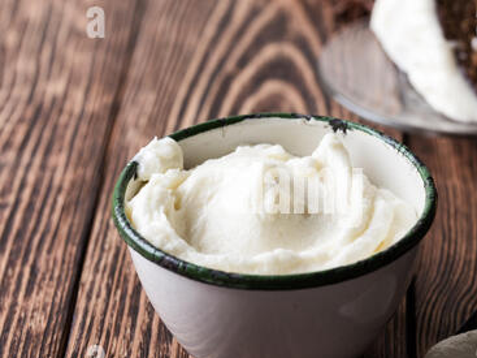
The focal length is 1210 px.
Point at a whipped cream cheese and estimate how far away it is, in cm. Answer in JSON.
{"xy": [264, 208], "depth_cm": 46.3}
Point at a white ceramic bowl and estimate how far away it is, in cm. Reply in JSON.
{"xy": [282, 303], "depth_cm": 43.7}
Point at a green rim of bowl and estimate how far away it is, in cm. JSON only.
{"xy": [276, 280], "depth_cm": 42.9}
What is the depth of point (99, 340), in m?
0.521
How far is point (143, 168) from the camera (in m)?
0.488
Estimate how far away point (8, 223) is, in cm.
59.0
